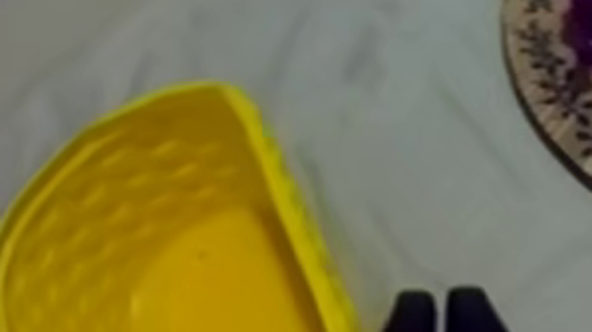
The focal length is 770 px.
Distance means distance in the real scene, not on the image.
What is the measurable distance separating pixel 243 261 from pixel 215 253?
21 millimetres

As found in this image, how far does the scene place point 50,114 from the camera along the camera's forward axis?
0.644m

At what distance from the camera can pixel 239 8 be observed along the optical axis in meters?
0.605

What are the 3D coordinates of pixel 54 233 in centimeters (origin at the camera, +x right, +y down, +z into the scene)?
(-13.9, 3.9, 42.3)

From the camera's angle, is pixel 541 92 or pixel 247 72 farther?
pixel 247 72

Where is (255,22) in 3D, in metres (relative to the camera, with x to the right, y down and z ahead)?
(-0.032, -0.110, 0.587)

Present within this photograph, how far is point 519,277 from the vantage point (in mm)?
396

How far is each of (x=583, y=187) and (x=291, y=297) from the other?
0.177 meters

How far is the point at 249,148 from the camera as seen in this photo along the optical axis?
1.366ft

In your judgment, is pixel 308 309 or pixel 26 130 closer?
pixel 308 309

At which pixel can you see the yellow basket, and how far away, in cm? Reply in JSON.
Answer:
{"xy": [72, 277], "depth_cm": 43.3}

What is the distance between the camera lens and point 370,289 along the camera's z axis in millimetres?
435

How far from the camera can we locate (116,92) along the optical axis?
24.63 inches

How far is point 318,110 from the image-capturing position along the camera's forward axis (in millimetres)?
516

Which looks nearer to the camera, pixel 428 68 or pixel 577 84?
pixel 577 84

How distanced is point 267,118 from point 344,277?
0.139 metres

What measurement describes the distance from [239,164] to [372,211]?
85 mm

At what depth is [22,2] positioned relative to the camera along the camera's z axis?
0.599 meters
